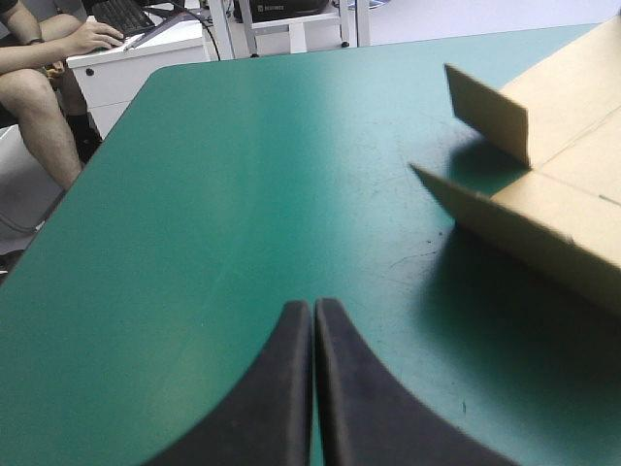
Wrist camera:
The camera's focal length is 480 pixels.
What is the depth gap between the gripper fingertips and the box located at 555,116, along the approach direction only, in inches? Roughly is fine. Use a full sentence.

Depth-wise, along the approach, the box located at 555,116 lies in front of the fingers by 14 in.

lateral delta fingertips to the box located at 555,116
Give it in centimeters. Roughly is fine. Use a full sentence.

The lateral shift required before the jaws line up with the box located at 555,116 is 24 cm right.

